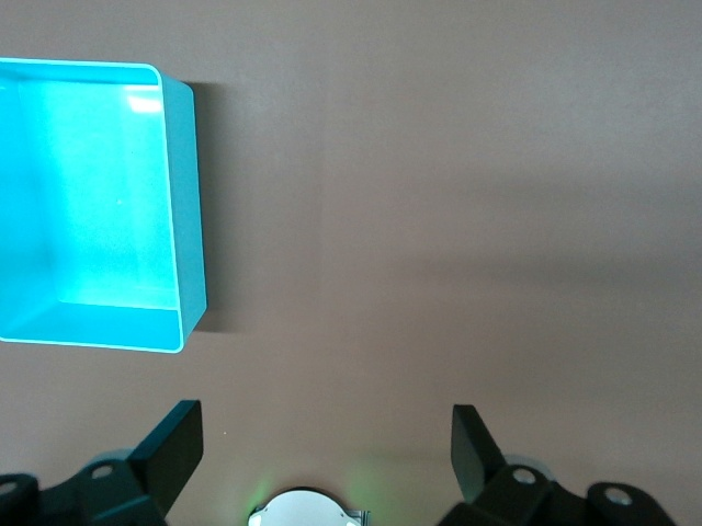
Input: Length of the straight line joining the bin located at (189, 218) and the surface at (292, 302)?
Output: 17.6 centimeters
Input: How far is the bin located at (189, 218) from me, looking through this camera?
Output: 52.1 centimeters
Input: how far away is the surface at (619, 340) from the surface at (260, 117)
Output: 56.7 centimeters
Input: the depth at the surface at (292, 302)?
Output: 59.5 centimeters
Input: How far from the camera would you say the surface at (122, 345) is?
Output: 51.9 centimeters
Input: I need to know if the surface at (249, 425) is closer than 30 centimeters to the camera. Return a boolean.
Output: false
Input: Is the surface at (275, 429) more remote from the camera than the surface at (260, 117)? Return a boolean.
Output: true
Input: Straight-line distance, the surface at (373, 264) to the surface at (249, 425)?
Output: 32.6 centimeters
